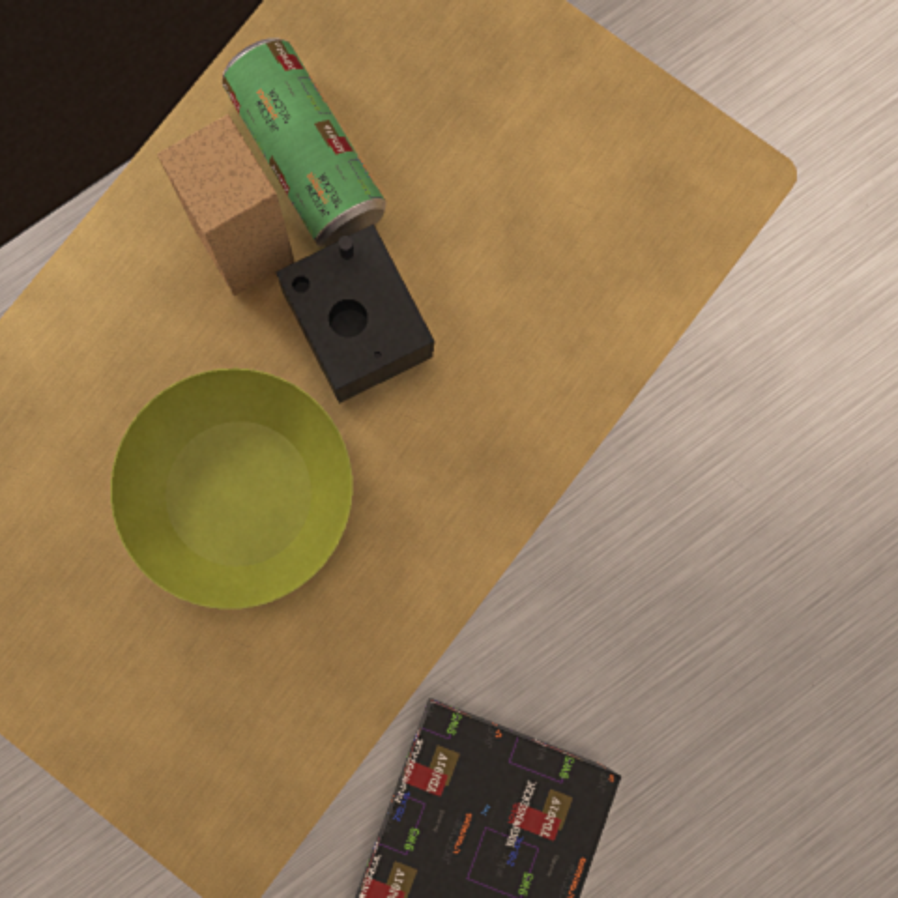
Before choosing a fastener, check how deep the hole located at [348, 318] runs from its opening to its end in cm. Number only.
2.7
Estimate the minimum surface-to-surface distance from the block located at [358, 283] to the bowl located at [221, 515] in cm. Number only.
1.3
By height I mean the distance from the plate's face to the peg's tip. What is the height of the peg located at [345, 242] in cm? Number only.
2.2
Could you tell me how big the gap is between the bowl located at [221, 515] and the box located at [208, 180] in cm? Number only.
5.7
